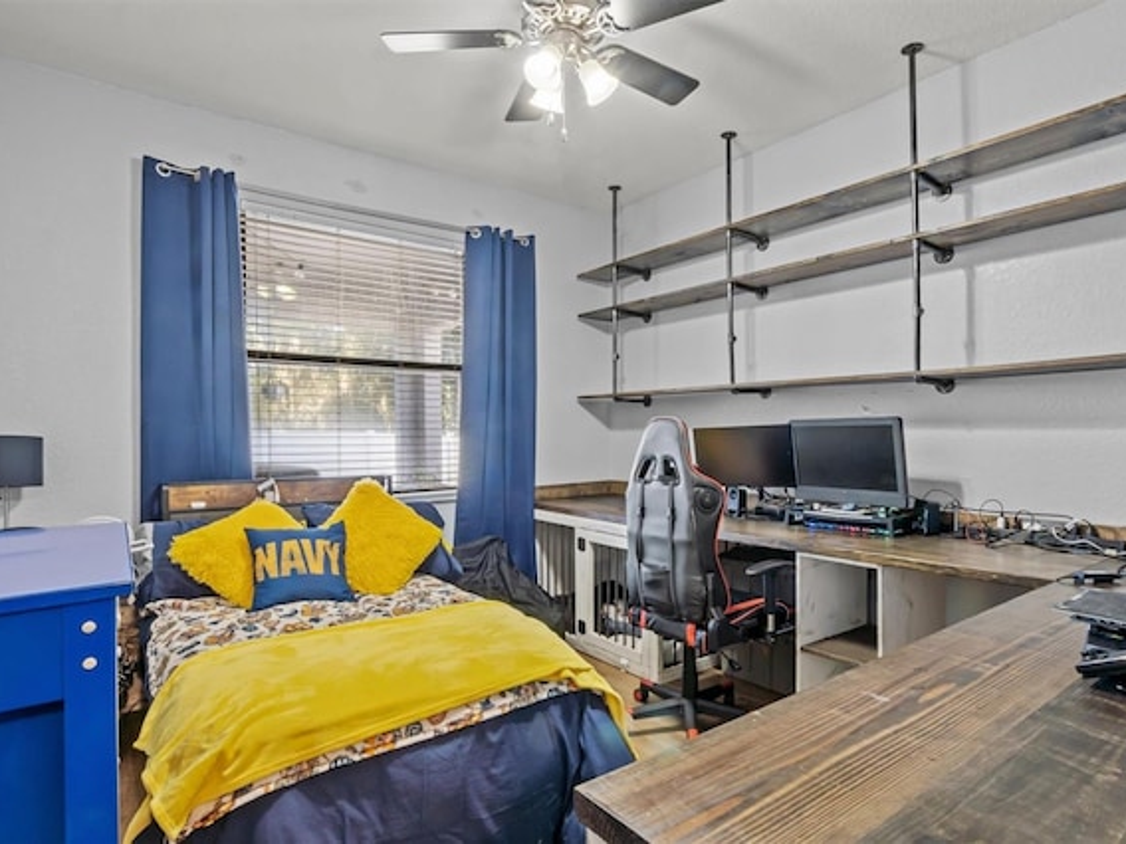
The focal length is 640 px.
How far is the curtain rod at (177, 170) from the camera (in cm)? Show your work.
Endpoints: (154, 167), (200, 176)
Real span ≈ 20.0 cm
Span in pixels = √((200 − 154)² + (176 − 167)²) = 47 px
Distance from the camera = focal length × real span / span in pixels = 640 × 20.0 / 47 = 272.3 cm
